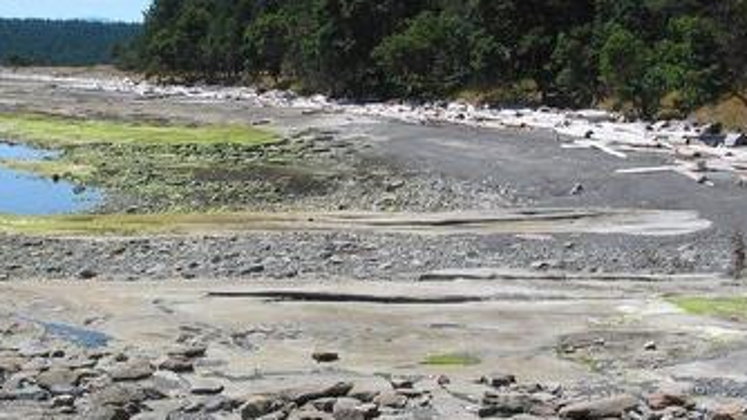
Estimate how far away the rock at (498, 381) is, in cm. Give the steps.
Edges: (481, 382), (515, 377)
Actual size ≈ 36.3 cm
Apparent size = √((515 - 481)² + (382 - 377)²) = 34 px
Focal length ≈ 1060 px
Distance from the camera = focal length × actual size / apparent size = 1060 × 36.3 / 34 = 1131.7 cm
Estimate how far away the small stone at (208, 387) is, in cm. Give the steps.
Edges: (188, 386), (224, 386)
Actual size ≈ 37.1 cm
Apparent size = 224 - 188 = 36 px
Distance from the camera = focal length × actual size / apparent size = 1060 × 37.1 / 36 = 1092.4 cm
